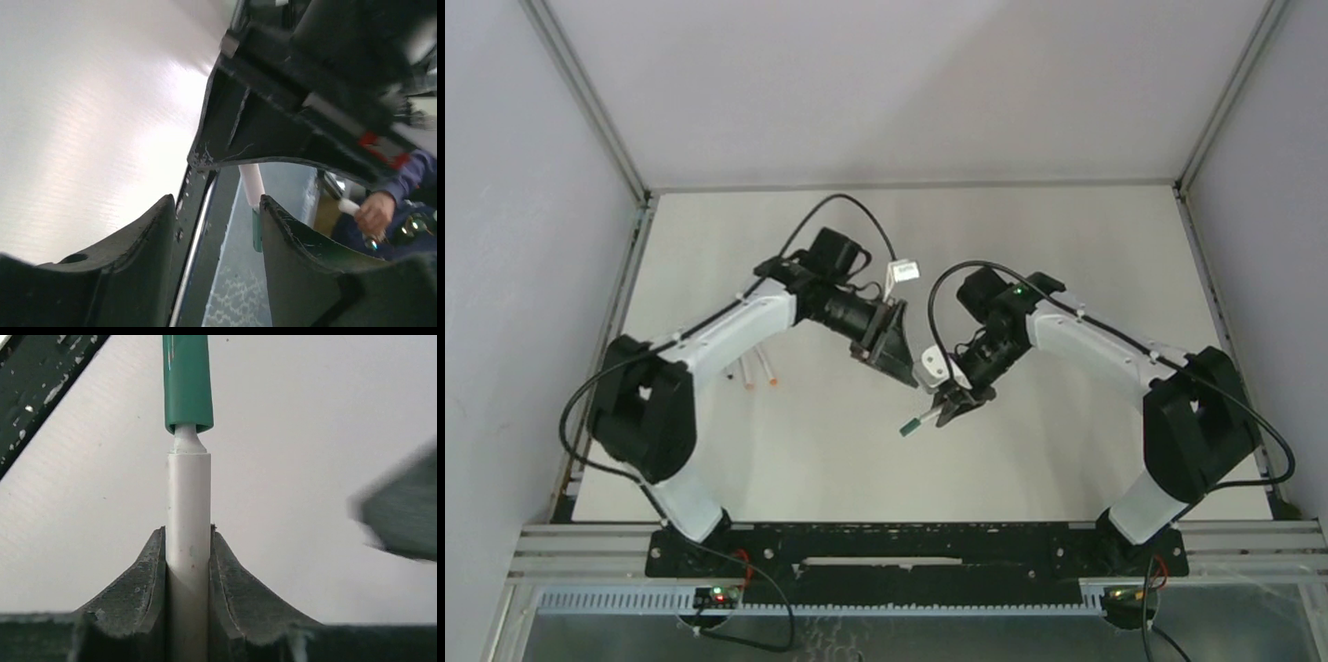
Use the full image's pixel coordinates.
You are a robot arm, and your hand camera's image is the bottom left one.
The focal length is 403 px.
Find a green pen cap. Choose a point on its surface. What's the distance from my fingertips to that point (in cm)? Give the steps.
Where the fingertips would meet: at (188, 541), depth ~ 14.9 cm
Green pen cap: at (187, 374), depth ~ 10.2 cm
Ahead = object depth - fingertip depth = 10.2 - 14.9 = -4.7 cm
Right of the fingertips ~ 0.0 cm
Down from the fingertips ~ -4.8 cm
Total distance = sqrt(ahead**2 + right**2 + down**2) = sqrt((-4.7)**2 + 0.0**2 + (-4.8)**2) = 6.7 cm
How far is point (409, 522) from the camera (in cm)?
7.9
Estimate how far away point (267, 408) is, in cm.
27.6
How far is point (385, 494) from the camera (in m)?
0.082
